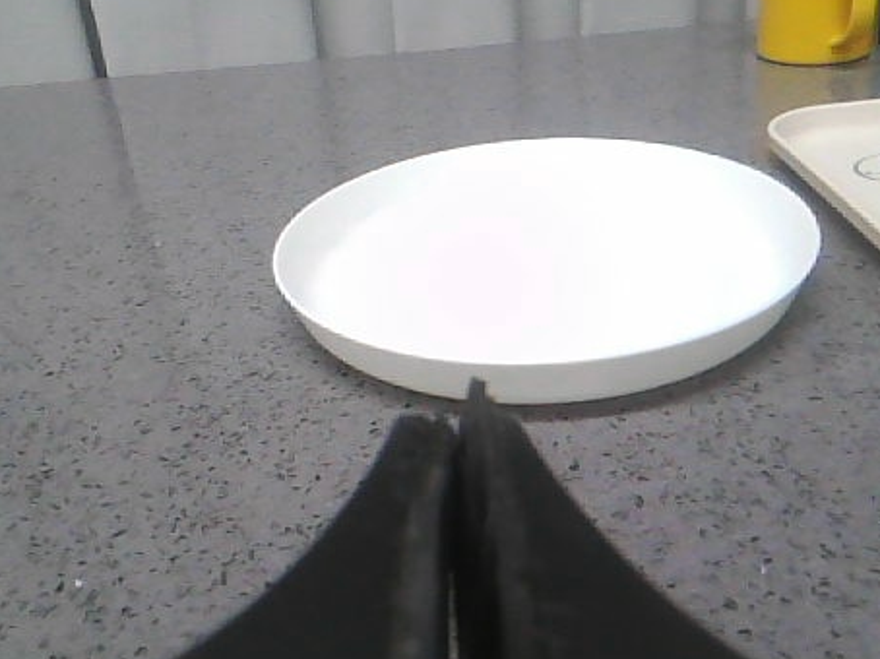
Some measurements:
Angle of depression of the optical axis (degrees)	29°
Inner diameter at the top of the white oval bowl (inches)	7 inches
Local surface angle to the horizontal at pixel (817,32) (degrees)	86°
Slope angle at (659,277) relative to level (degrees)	1°
